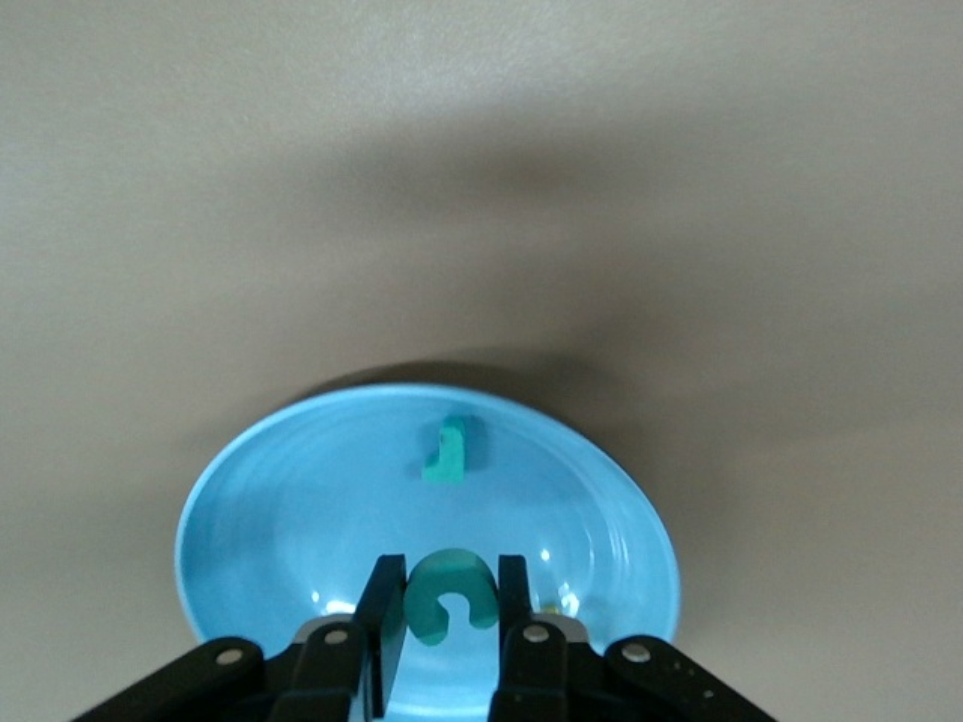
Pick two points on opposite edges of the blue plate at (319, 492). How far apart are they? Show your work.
True size ≈ 17.2 cm
Edges: (182, 522), (655, 513)
Size in pixels = √((655 - 182)² + (522 - 513)²) = 473 px
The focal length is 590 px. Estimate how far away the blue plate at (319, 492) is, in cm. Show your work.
Distance = focal length · true size / size in pixels = 590 · 17.2 / 473 = 21.5 cm
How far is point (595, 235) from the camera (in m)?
0.190
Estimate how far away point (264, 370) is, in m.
0.215
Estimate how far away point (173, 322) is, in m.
0.209
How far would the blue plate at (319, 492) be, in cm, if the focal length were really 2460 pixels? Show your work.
Distance = focal length · true size / size in pixels = 2460 · 17.2 / 473 = 89.5 cm
